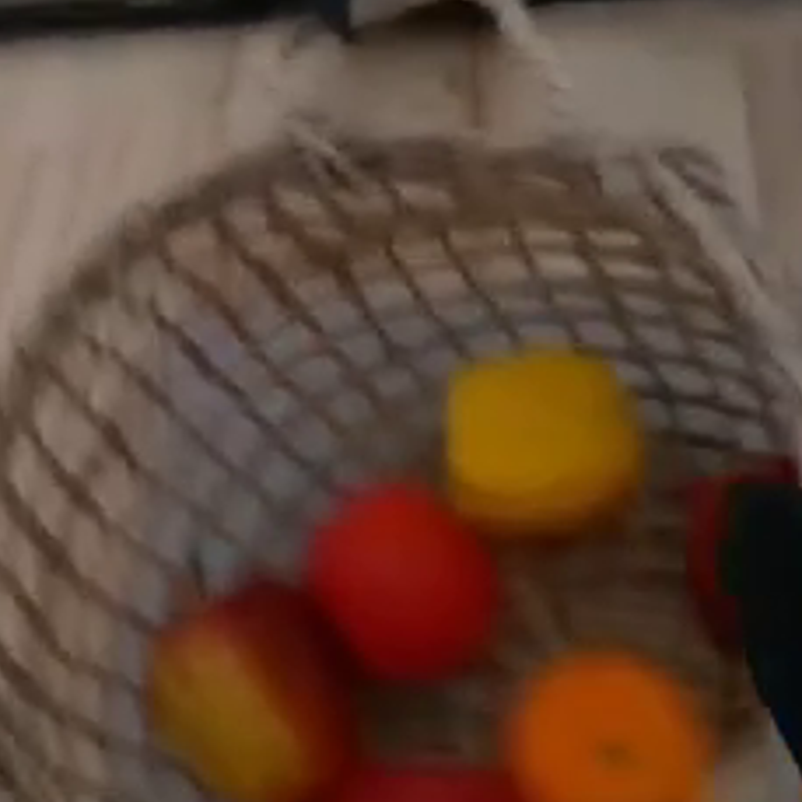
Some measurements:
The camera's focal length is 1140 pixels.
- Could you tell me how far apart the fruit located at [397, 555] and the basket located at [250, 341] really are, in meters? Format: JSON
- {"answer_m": 0.111}
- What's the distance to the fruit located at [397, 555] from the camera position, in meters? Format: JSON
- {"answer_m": 0.422}
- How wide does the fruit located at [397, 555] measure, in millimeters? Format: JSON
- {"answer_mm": 62}
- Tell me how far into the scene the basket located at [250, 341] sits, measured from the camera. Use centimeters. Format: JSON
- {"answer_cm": 47.7}
